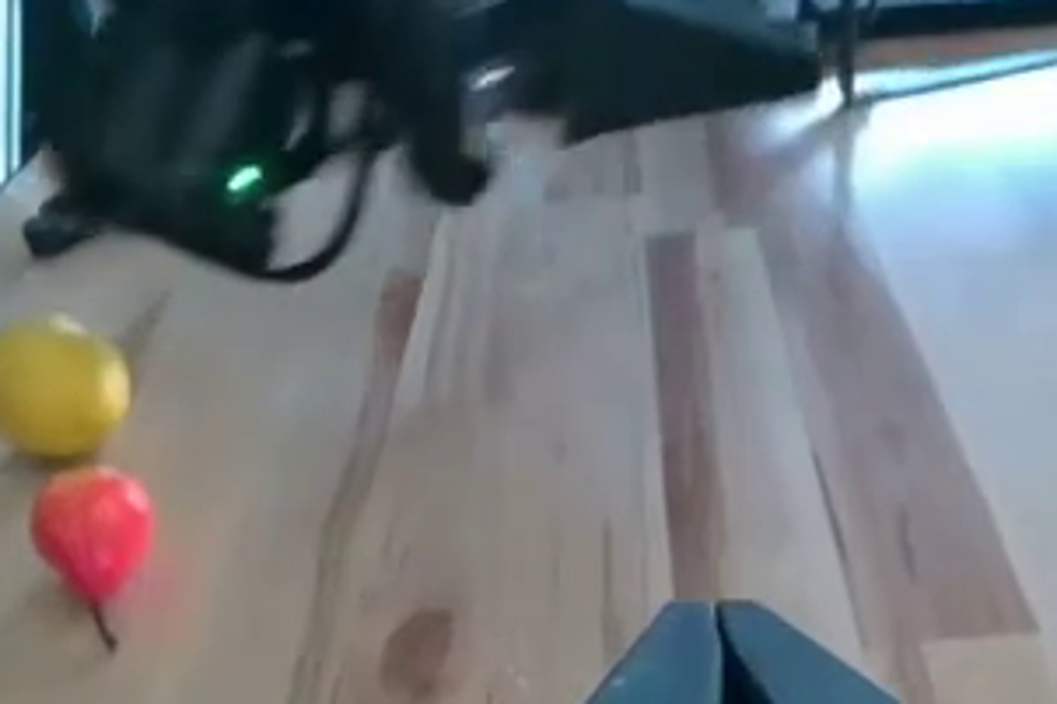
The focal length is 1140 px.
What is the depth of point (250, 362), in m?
0.406
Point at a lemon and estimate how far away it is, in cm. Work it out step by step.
Position in the image: (50, 369)
Opposite edges: (54, 316), (54, 457)
Size in the image = 457 - 316 = 141 px
Real size ≈ 4.4 cm
Distance from the camera = focal length · real size / size in the image = 1140 · 4.4 / 141 = 35.6 cm
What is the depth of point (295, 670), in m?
0.284
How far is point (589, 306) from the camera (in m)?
0.420
